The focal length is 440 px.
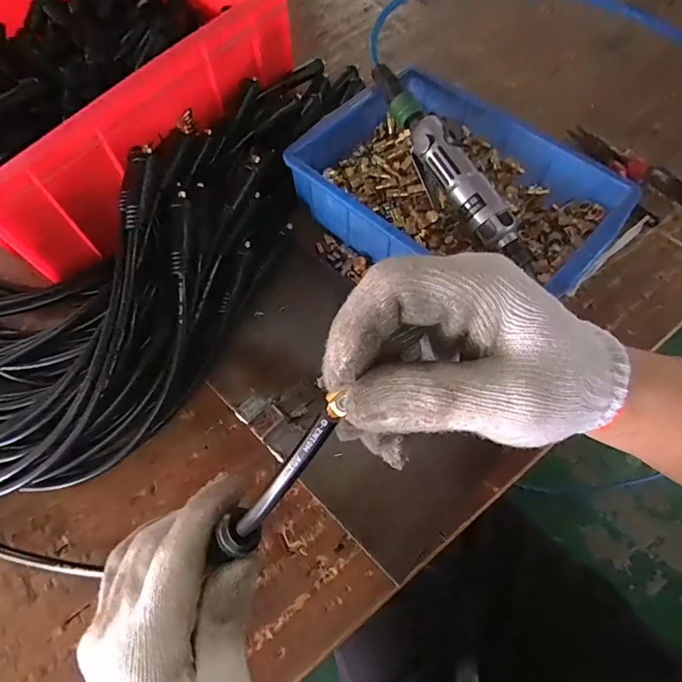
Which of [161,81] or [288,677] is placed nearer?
[288,677]

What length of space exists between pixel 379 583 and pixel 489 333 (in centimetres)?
26.3

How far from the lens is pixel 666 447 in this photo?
249 millimetres

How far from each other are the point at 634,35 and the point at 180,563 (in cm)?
72.2

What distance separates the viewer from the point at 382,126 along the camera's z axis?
510mm

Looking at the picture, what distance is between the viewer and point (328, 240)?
0.48 meters

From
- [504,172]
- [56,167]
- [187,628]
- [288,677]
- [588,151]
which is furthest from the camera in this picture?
[588,151]

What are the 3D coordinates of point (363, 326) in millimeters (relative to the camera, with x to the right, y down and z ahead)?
(9, -6, 168)

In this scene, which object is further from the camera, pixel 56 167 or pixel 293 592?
pixel 56 167

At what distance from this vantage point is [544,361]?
172 mm

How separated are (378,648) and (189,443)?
26.0 cm

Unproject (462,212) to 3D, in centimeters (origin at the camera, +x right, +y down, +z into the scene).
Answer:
(11.8, -12.5, 42.8)

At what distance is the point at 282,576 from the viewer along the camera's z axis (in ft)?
1.17

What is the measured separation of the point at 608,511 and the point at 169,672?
110.1 cm

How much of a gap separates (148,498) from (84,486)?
0.06 metres

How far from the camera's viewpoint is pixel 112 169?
438 millimetres

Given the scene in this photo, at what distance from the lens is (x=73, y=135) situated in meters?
0.39

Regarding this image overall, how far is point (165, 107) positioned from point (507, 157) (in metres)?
0.37

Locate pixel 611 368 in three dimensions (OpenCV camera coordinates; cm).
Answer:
(12.1, 1.3, 19.7)

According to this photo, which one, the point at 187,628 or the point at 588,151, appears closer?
the point at 187,628

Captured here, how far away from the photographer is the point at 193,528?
0.22m

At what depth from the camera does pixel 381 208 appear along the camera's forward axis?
19.02 inches

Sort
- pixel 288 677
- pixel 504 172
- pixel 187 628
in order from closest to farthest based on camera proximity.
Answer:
pixel 187 628
pixel 288 677
pixel 504 172
